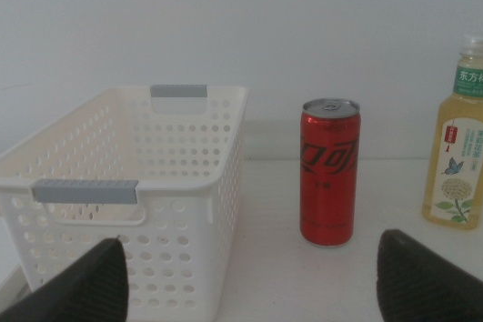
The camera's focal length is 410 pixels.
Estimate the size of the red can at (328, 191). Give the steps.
True size ≈ 15.1 cm
Opposite edges: (327, 246), (331, 98)
Size in the image = sqrt((331 - 327)^2 + (246 - 98)^2) = 148 px
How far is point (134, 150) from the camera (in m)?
0.55
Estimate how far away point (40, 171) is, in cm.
35.3
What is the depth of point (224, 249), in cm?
38.4
